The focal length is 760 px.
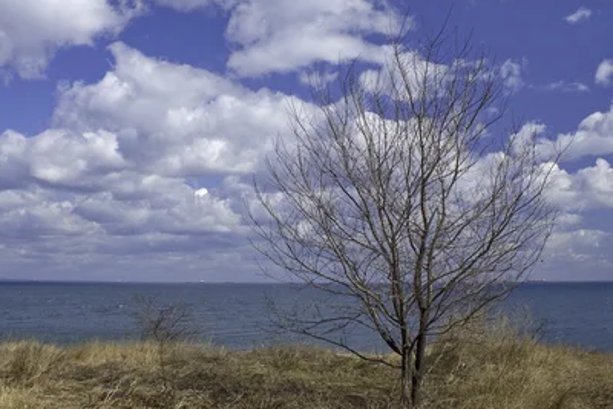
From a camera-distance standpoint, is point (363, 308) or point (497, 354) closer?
point (363, 308)

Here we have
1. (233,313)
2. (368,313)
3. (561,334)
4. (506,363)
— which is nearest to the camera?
(368,313)

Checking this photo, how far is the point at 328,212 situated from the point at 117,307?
67121mm

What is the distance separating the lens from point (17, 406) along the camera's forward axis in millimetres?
9166

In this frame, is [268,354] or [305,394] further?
[268,354]

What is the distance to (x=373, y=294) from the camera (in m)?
9.56

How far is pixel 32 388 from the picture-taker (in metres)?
11.0

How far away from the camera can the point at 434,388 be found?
1109 centimetres

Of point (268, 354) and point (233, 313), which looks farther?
point (233, 313)

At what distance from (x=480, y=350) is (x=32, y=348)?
8909 mm

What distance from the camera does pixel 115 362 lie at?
14.2 meters

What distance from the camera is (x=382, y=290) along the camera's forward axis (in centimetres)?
979

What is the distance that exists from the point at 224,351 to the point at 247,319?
88.9 ft

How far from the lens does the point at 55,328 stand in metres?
41.1

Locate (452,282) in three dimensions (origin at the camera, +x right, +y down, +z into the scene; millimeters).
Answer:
(1818, 972, 9490)

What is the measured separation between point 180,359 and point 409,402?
5.80 meters

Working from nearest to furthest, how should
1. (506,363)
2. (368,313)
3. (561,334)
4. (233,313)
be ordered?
1. (368,313)
2. (506,363)
3. (561,334)
4. (233,313)

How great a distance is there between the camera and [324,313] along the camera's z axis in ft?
34.7

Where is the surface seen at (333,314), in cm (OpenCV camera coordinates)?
(37, 151, 1048)

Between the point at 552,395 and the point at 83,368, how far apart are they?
7.71m

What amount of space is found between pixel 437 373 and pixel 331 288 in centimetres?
344

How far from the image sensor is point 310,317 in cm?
1091

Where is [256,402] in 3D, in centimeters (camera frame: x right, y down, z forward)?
(-66, 261, 1014)
